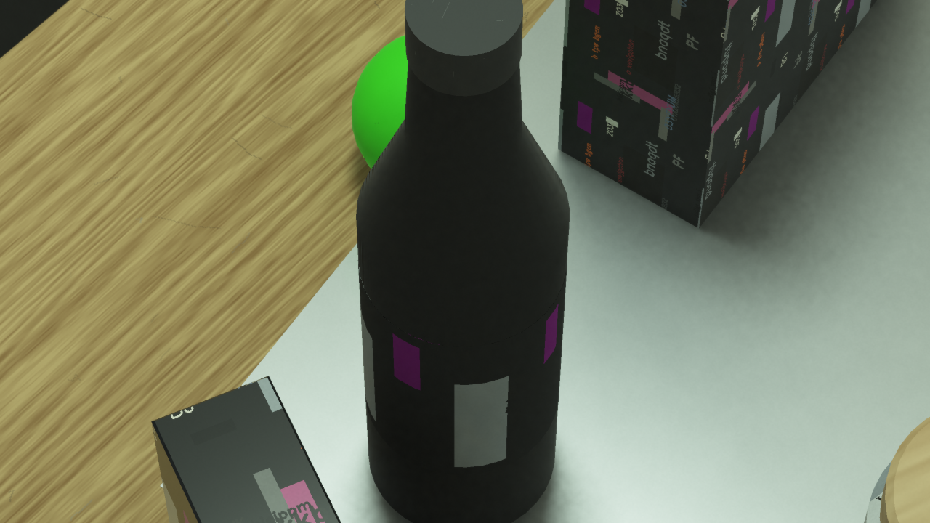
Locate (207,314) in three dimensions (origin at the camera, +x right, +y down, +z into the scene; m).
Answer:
(-0.085, 0.018, 0.942)

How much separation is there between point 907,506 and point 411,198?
0.155m

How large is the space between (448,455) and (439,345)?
6.3 centimetres

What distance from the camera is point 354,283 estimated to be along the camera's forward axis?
3.110 feet

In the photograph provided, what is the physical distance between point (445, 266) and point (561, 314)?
65 mm

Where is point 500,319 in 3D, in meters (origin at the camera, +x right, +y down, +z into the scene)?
(0.010, 0.016, 0.792)

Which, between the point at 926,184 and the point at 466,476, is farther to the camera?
the point at 926,184

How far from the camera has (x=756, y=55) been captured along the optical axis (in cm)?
91.3

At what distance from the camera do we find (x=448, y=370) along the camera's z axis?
0.812 metres

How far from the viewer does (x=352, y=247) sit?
95.6 centimetres

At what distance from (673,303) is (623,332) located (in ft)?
0.066

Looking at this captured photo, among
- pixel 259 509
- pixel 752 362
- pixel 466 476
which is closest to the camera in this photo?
pixel 259 509

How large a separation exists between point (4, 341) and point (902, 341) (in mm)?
295

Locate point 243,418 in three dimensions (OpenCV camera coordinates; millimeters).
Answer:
(-63, 45, 814)

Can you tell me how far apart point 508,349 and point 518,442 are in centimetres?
5.8

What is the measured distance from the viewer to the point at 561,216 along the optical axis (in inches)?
31.09

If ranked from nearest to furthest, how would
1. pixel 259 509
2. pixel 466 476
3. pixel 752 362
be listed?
pixel 259 509
pixel 466 476
pixel 752 362

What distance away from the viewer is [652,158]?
0.945 m

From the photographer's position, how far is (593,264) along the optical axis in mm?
952

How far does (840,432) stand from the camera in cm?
91.8

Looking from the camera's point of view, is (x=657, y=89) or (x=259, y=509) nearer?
(x=259, y=509)

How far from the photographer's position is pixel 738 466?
91.1 centimetres
